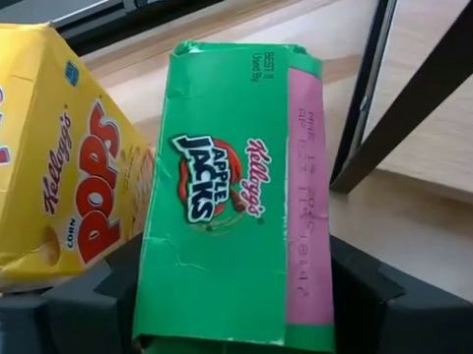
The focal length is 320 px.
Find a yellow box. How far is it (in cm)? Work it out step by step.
Location: (21, 162)
Edges: (16, 289), (25, 25)
Apparent size = √((25 − 16)² + (289 − 25)²) = 264 px
Actual size ≈ 7.4 cm
Distance = focal length × actual size ÷ apparent size = 320 × 7.4 ÷ 264 = 9.0 cm
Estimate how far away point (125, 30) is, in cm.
24.5
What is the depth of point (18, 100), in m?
0.09
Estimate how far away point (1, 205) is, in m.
0.08
